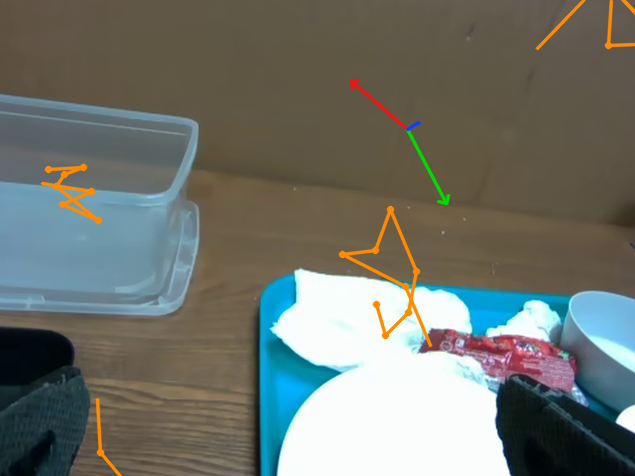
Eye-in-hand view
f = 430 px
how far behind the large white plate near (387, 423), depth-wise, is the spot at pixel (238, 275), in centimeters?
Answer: 12.5
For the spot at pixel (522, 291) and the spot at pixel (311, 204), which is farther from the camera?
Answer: spot at pixel (311, 204)
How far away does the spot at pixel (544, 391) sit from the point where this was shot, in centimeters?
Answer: 8.4
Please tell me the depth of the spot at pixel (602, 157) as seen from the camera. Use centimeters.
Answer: 63.9
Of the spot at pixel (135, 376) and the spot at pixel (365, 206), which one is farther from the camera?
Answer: spot at pixel (365, 206)
